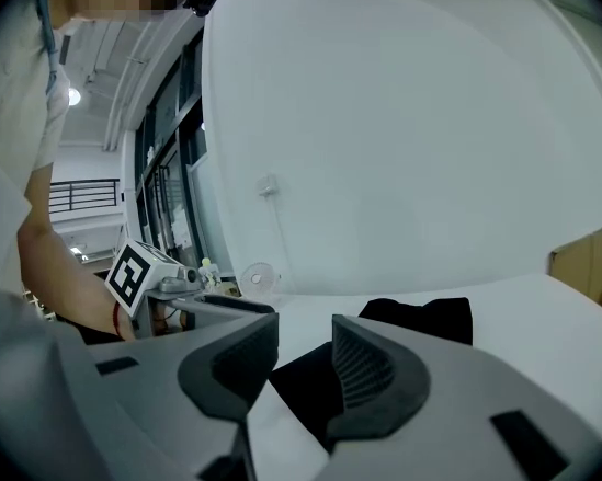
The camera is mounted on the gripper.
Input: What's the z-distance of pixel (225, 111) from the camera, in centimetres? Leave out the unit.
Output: 78.0
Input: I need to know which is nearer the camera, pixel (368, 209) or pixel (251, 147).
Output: pixel (368, 209)
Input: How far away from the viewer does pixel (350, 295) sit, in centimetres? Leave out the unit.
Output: 63.3
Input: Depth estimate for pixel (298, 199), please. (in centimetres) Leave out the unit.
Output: 66.9
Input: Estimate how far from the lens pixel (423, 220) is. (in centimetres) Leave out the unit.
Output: 46.4
